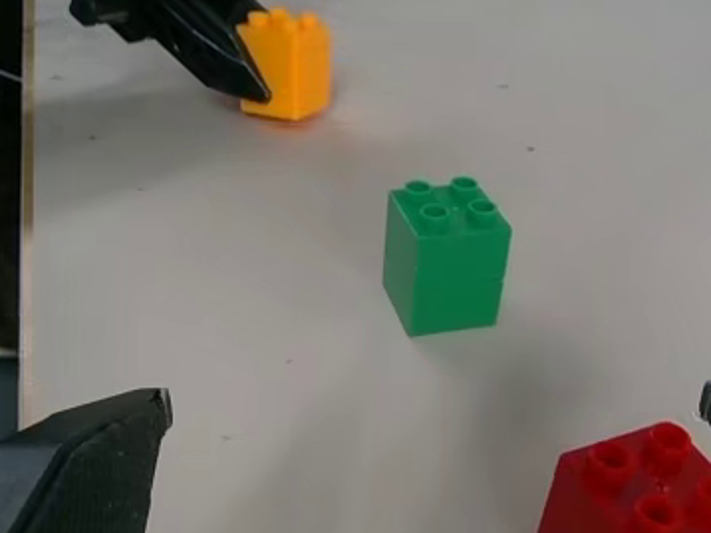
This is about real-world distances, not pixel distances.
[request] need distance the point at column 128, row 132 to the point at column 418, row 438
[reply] 8.9 in
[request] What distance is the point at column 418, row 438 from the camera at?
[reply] 8.5 in
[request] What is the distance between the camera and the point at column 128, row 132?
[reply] 14.7 in
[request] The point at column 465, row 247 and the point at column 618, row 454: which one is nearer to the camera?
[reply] The point at column 618, row 454
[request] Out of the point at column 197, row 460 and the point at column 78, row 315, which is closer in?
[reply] The point at column 197, row 460
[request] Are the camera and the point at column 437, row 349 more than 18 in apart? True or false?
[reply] False
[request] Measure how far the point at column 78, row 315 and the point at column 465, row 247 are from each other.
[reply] 5.0 in
